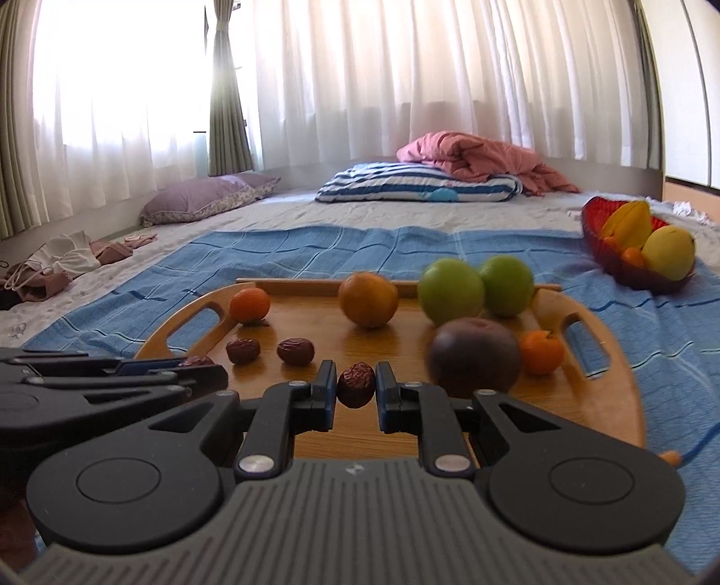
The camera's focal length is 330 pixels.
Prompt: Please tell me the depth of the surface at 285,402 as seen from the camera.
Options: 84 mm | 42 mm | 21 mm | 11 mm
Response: 84 mm

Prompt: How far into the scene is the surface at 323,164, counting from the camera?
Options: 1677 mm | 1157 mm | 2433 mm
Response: 1677 mm

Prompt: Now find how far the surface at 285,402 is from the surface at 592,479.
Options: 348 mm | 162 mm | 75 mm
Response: 75 mm

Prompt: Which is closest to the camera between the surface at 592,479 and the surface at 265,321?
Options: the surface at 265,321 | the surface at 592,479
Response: the surface at 592,479

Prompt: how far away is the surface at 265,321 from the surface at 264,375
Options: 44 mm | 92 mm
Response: 92 mm

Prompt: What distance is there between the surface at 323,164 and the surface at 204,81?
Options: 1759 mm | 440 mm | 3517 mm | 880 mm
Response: 880 mm

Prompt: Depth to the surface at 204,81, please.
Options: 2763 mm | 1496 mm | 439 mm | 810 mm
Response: 1496 mm

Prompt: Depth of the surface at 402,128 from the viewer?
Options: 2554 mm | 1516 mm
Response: 1516 mm

